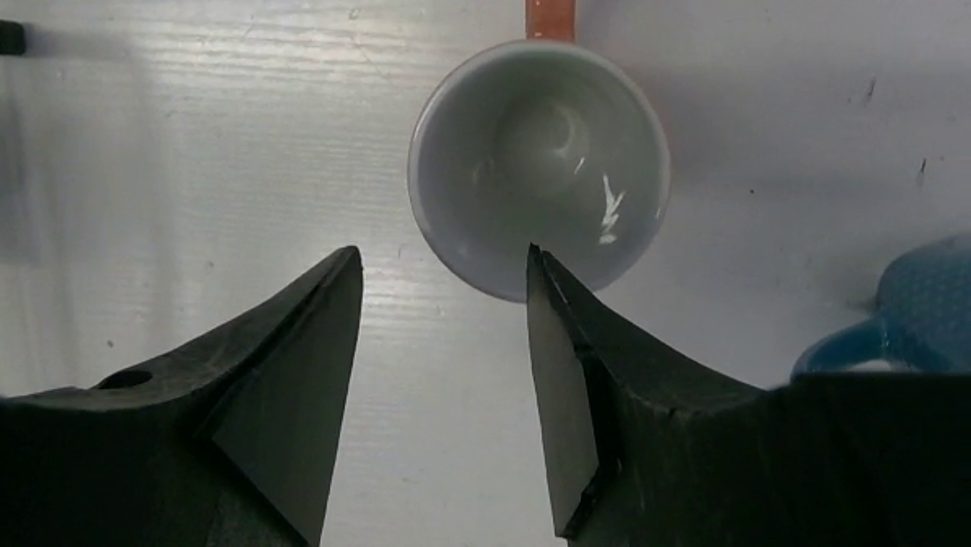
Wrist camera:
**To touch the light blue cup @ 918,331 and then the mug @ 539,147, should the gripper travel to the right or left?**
left

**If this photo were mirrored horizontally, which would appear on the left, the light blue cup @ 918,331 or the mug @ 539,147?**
the light blue cup

